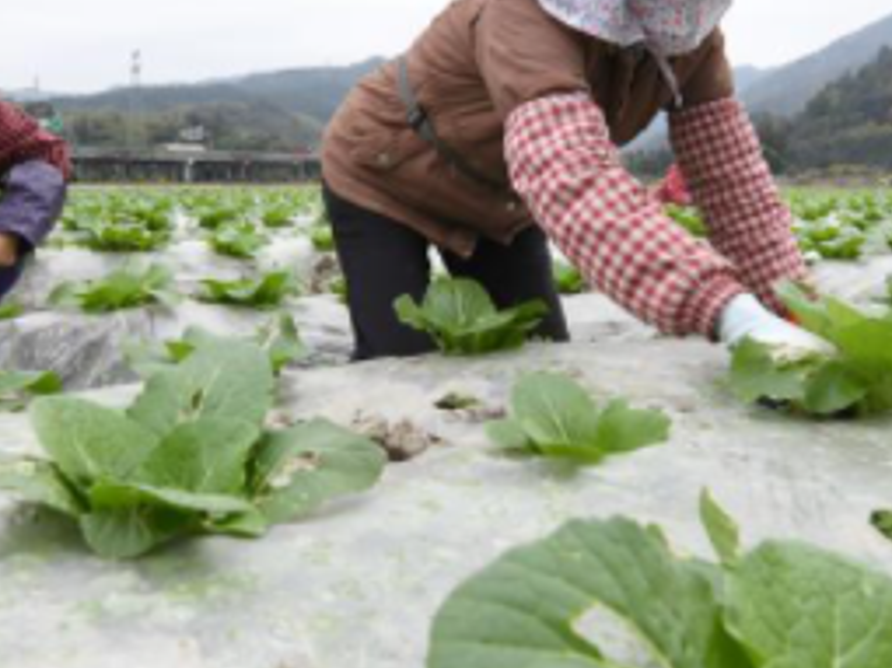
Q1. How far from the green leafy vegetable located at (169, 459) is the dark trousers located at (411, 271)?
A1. 109.5 centimeters.

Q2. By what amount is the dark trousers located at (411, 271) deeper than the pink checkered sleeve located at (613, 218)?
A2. 67.6 centimeters.

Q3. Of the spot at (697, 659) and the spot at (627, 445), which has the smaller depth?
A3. The spot at (697, 659).

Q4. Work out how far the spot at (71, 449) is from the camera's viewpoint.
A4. 96.0 centimeters.

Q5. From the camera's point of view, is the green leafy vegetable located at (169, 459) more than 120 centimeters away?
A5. No.

